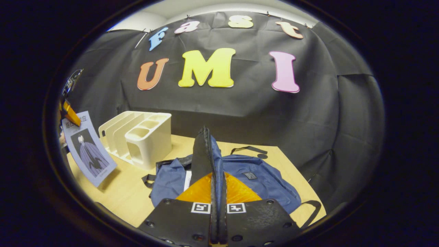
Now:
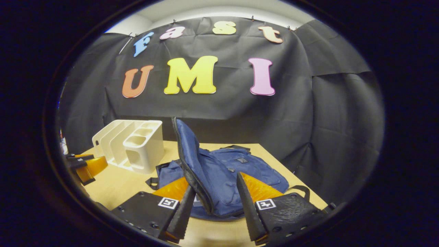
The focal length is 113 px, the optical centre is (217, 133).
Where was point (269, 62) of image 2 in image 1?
[292, 57]
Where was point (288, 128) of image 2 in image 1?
[311, 132]
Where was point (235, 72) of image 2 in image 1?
[255, 65]
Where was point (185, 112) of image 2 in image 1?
[199, 106]
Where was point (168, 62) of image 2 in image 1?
[183, 55]
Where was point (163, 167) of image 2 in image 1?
[164, 164]
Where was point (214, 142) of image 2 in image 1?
[228, 141]
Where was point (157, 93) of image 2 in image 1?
[171, 85]
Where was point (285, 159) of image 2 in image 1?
[303, 166]
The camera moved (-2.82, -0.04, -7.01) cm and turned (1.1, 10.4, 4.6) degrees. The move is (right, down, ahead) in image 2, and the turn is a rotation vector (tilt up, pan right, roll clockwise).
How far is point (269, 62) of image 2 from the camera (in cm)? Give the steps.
Same point in image 1: (292, 57)
Lens distortion: too large to triangulate
Depth: about 54.4 cm
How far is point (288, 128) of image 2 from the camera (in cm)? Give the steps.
Same point in image 1: (311, 132)
Lens distortion: too large to triangulate
Depth: about 67.1 cm
